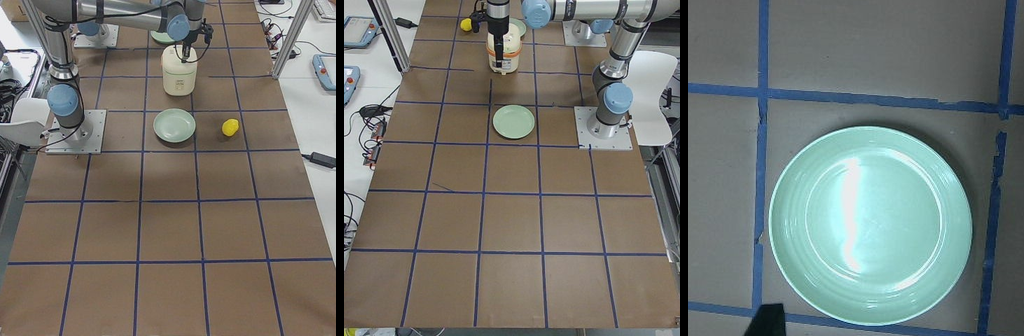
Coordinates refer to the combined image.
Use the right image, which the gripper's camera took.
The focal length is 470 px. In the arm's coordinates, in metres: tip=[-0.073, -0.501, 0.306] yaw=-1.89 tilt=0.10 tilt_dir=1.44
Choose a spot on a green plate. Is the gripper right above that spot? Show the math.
Green plate: at (871, 224)
Spot straight below the gripper: (932, 163)
Gap right in the image: about -0.062 m
Gap up in the image: about -0.064 m
Image right, in the arm's axes = (cos(yaw), sin(yaw)) = (cos(-1.89), sin(-1.89)) = (-0.314, -0.949)
Image up, in the arm's axes = (-sin(yaw), cos(yaw)) = (0.949, -0.314)
Move = gap right * image right + gap up * image up = -0.062 * (-0.314, -0.949) + (-0.064) * (0.949, -0.314) = (-0.041, 0.079) m
Goal = tip + move = (-0.073, -0.501) + (-0.041, 0.079) = (-0.114, -0.422) m
Distance to move = sqrt((-0.041)^2 + 0.079^2) = 0.089 m
Lined up (within 0.02 m)? 0.089 >= 0.02, so no
